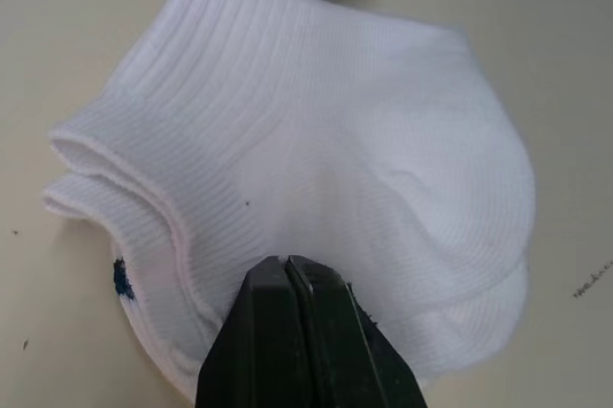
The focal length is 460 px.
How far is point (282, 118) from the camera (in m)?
0.110
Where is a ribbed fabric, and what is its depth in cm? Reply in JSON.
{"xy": [274, 121], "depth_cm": 10.9}
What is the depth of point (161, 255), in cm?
9.1
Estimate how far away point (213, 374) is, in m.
0.067
